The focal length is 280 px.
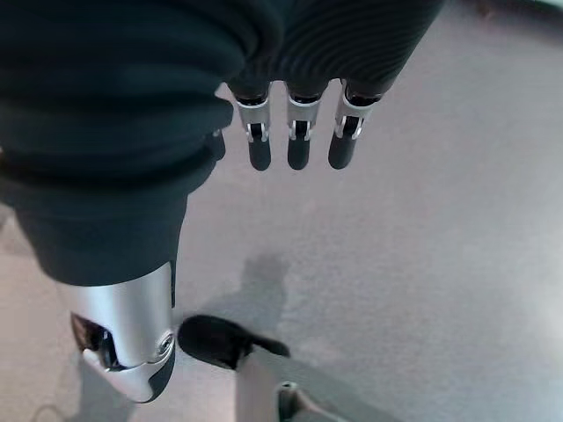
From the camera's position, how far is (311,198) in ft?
1.844

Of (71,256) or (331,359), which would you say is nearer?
(71,256)

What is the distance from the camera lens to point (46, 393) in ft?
1.467

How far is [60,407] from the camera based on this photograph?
0.445 metres

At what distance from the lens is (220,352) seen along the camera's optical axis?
16.77 inches

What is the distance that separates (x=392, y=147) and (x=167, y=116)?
0.635 meters

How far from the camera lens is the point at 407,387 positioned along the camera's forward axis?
0.475 meters

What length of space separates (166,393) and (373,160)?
586 millimetres

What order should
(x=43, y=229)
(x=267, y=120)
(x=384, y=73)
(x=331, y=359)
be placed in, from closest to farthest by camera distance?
1. (x=43, y=229)
2. (x=384, y=73)
3. (x=267, y=120)
4. (x=331, y=359)

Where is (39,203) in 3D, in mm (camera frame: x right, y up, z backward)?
(-54, 5, -65)

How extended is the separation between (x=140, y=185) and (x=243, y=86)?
0.242 feet

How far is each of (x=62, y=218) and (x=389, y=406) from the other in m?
0.561

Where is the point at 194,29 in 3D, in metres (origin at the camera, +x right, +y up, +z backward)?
(-0.014, 0.038, -0.054)

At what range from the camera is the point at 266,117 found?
162mm

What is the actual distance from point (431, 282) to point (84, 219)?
0.590m

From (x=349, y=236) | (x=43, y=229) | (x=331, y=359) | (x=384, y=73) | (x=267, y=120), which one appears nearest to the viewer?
(x=43, y=229)

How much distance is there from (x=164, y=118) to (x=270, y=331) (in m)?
0.477

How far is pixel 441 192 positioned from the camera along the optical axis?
0.582m

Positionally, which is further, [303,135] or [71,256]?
[303,135]

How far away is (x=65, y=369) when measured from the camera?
45.8 cm

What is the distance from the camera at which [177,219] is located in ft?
0.282

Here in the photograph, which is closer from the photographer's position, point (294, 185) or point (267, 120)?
point (267, 120)

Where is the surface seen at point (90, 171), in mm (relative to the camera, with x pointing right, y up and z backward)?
(-40, 12, -63)
